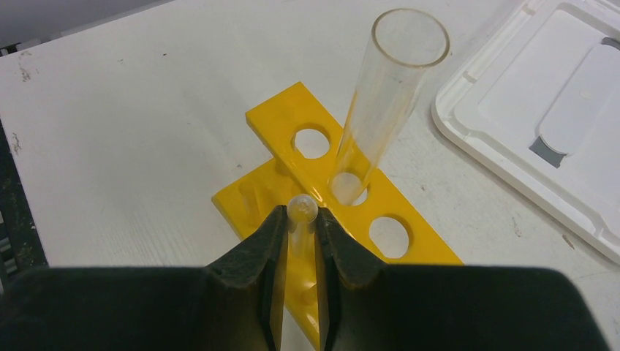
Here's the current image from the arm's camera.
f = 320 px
Operator: The surface at (384, 82) — depth? (Unit: centimeters) Answer in a sentence.
Robot: It's 7.6cm away.
Operator: Could you check if the surface at (66, 137) is closer to the camera than 10cm? Write 1 for yes and 0 for no.
Robot: 0
Operator: How long would a straight line from the surface at (66, 137) to the surface at (554, 54) be? (Unit: centimeters) Tell me briefly.
Robot: Roughly 47.6cm.
Operator: what is distance of the surface at (554, 54) to the camera
(Unit: centimeters) Tell me briefly.
Robot: 33.3cm or so.
